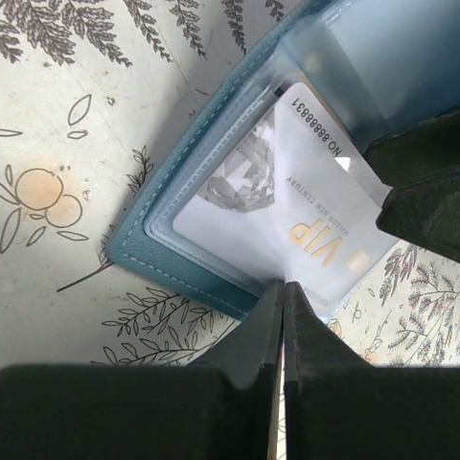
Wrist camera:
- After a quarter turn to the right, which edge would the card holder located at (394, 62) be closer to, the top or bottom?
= bottom
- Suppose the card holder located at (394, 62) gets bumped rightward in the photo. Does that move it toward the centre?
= no
